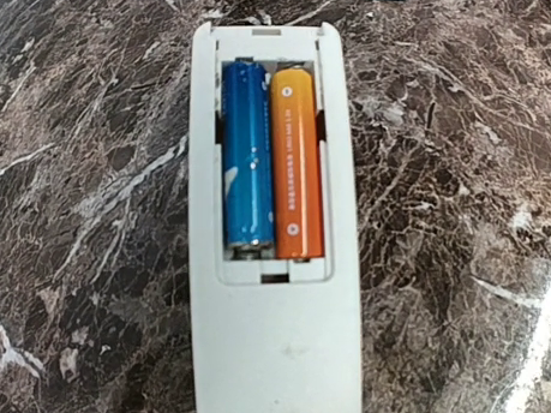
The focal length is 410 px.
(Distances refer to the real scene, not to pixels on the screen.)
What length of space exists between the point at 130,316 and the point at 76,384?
0.045m

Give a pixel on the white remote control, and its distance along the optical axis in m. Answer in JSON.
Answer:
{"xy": [276, 300], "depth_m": 0.081}

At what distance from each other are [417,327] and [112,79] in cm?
22.4

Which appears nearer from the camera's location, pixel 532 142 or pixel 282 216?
pixel 282 216

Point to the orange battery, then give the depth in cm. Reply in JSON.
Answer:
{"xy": [297, 165], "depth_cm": 8.7}

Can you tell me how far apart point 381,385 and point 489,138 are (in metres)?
0.129

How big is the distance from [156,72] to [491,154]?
0.194 meters

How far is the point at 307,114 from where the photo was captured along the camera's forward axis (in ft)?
0.292

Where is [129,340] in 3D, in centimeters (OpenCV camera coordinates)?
(-6.7, 6.1, 17.3)

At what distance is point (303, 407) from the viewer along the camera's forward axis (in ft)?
0.252

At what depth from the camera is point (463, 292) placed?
160 mm

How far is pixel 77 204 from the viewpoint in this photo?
0.207 m

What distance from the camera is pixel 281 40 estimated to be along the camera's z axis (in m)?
0.092

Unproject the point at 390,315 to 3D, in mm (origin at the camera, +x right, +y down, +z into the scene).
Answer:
(48, 44, 161)

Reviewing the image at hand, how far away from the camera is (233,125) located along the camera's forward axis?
88 millimetres

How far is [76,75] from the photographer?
0.822 ft

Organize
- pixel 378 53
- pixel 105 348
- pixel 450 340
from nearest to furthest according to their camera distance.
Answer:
pixel 450 340 < pixel 105 348 < pixel 378 53

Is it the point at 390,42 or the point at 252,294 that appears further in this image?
the point at 390,42

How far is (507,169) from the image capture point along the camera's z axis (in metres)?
0.178

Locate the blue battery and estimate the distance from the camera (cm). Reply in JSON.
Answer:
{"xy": [247, 157], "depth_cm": 8.6}
